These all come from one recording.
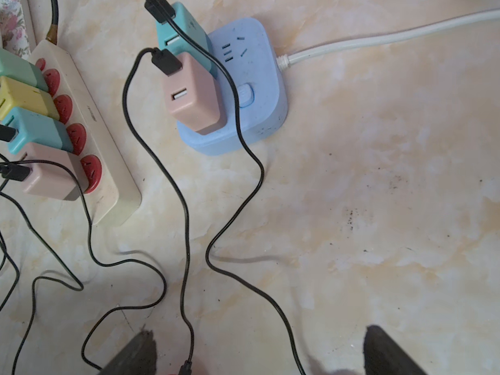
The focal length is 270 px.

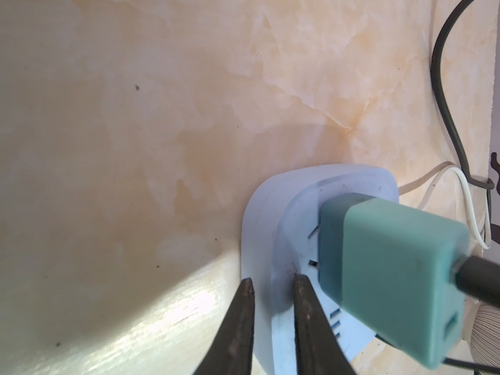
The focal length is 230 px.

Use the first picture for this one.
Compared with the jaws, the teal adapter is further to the left in the image.
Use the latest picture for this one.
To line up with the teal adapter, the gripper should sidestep right.
